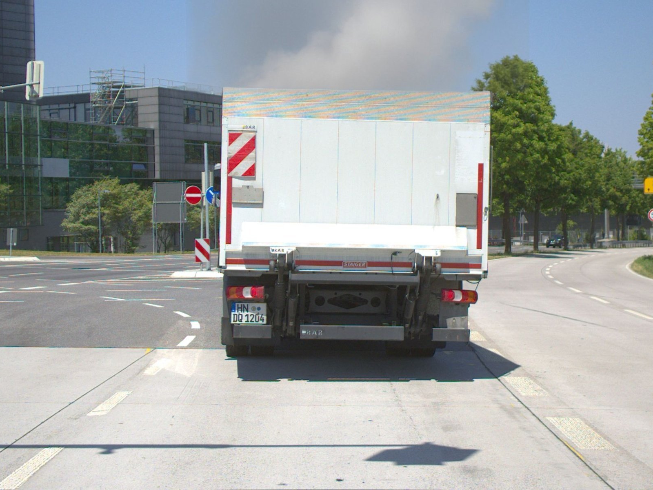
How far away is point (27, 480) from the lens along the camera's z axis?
831 centimetres

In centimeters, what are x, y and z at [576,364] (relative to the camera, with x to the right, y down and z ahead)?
(279, 133, 1563)

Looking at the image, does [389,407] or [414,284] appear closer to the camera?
[389,407]

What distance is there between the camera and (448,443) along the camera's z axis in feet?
32.3

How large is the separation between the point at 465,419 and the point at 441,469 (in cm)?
238

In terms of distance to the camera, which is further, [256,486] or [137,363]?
[137,363]

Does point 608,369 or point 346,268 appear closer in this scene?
point 346,268

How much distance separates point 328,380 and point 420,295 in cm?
175

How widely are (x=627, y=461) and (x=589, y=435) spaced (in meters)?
1.11

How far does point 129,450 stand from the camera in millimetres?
9329

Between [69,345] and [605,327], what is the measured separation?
8711 mm

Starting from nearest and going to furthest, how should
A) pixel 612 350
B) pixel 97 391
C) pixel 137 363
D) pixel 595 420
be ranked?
pixel 595 420 → pixel 97 391 → pixel 137 363 → pixel 612 350

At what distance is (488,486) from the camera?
26.8 ft

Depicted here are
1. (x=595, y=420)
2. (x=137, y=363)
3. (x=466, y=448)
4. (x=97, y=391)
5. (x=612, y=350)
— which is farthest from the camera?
(x=612, y=350)

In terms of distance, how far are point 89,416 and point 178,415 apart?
698mm

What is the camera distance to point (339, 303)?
1314 centimetres

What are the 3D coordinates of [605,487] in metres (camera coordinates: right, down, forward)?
(1.65, 1.42, 8.27)

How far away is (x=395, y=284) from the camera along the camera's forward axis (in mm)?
12749

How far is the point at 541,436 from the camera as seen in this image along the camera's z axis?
401 inches

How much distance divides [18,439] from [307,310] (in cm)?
571

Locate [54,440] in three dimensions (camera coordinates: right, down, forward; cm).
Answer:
(-190, 135, 976)

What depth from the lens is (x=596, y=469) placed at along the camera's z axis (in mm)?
8945

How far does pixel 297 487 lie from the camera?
27.1 ft
